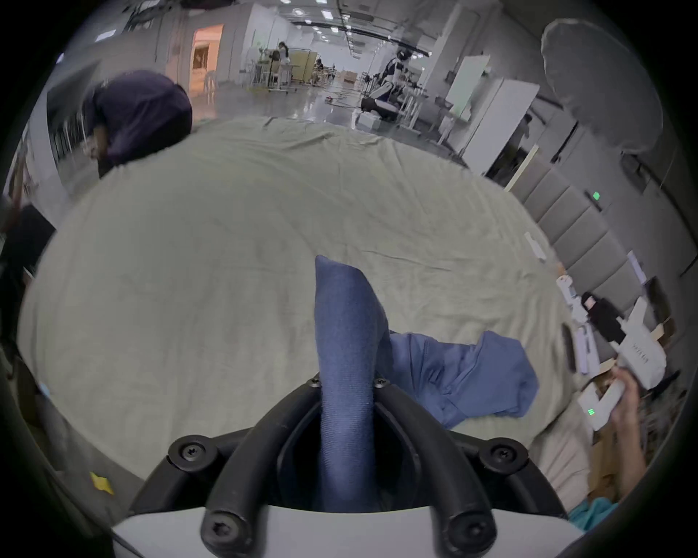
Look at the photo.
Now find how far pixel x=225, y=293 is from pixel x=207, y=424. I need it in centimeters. approximately 16.4 cm
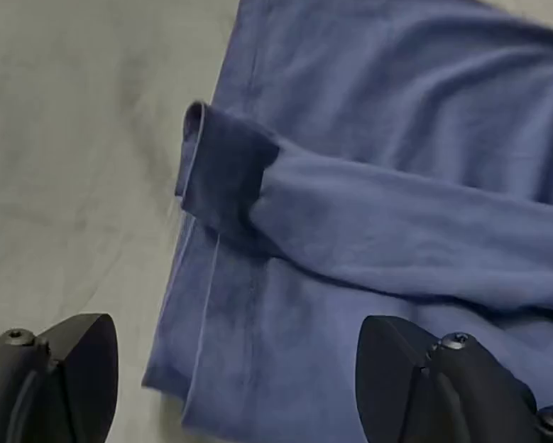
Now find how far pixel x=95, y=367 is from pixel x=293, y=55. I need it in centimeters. approximately 17.7 cm
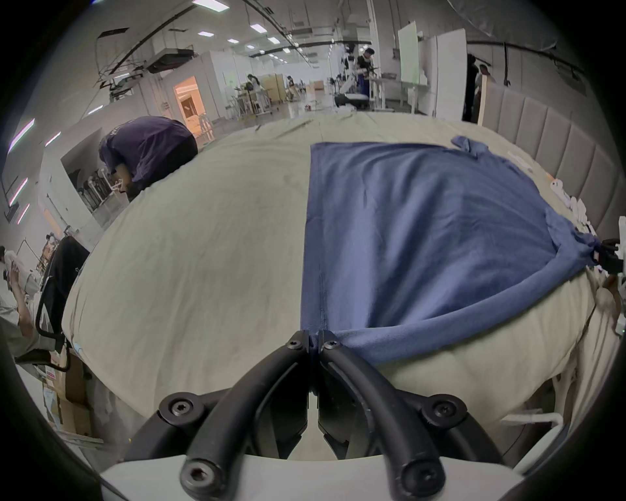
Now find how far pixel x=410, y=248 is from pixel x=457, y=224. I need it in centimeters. approximately 9.3 cm
